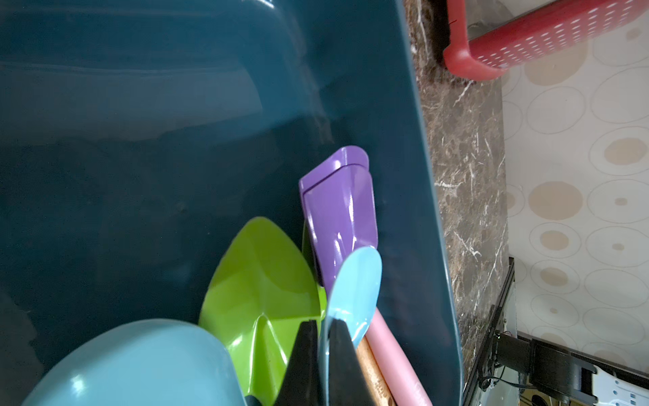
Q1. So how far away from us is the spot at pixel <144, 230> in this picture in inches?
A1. 4.1 inches

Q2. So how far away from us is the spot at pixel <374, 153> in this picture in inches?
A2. 6.2 inches

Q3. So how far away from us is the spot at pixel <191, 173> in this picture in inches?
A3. 4.5 inches

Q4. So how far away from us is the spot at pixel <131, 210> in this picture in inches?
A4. 3.9 inches

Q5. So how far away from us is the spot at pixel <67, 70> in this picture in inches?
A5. 3.4 inches

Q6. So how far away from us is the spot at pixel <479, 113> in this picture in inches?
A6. 18.0 inches

